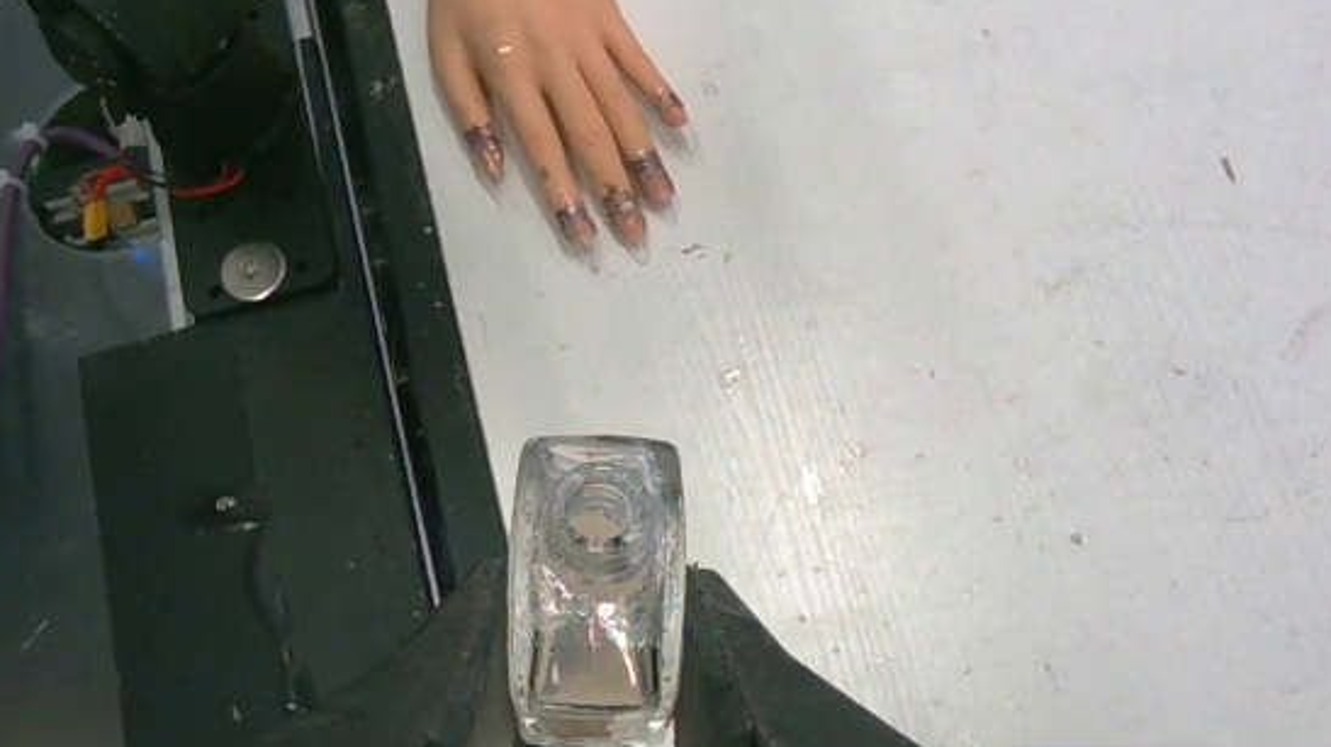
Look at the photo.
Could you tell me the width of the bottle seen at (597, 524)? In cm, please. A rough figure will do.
Roughly 2 cm.

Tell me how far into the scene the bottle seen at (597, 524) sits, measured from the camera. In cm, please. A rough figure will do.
About 12 cm from the camera.

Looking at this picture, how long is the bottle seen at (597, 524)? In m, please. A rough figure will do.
About 0.04 m, I think.

